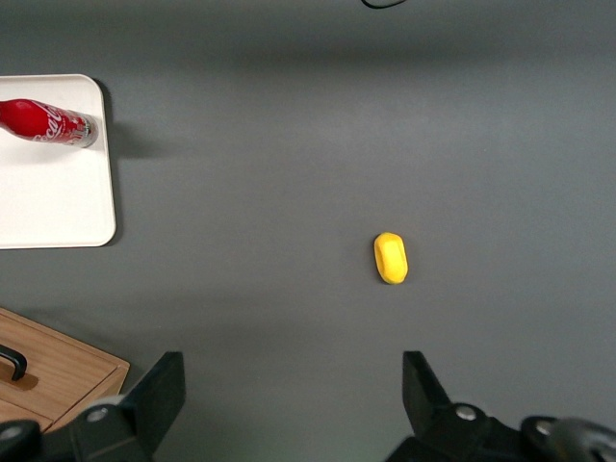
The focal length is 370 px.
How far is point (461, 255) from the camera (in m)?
0.608
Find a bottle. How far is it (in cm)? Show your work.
Pixel: (33, 120)
Edge pixels: (44, 142), (51, 106)
Size in the image = sqrt((51 - 44)^2 + (142 - 106)^2) = 37 px
Physical size ≈ 4.9 cm
Distance = focal length * physical size / size in the image = 370 * 4.9 / 37 = 49.0 cm
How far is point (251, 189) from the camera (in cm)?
59.2
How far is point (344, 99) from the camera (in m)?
0.574
